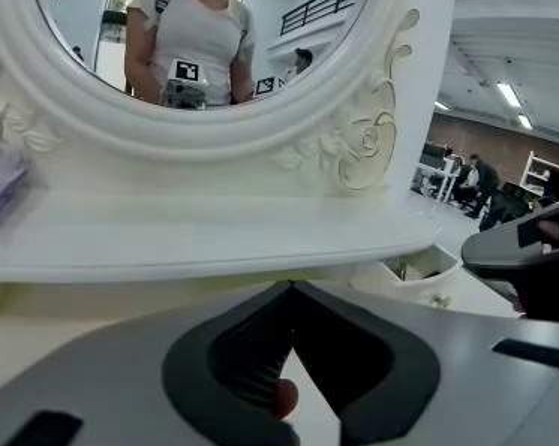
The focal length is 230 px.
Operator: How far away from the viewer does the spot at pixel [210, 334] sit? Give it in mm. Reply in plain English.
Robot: The spot at pixel [210, 334] appears at a camera distance of 72 mm.
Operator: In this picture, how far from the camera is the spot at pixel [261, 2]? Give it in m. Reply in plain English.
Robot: The estimated depth of the spot at pixel [261, 2] from the camera is 3.381 m.
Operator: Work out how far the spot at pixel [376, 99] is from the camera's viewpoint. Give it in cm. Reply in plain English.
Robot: The spot at pixel [376, 99] sits 27.8 cm from the camera.
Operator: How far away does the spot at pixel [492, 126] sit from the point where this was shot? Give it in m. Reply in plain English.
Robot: Measured from the camera, the spot at pixel [492, 126] is 3.519 m away.
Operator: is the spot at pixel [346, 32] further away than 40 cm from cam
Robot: no
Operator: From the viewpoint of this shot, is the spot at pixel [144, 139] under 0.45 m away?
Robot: yes
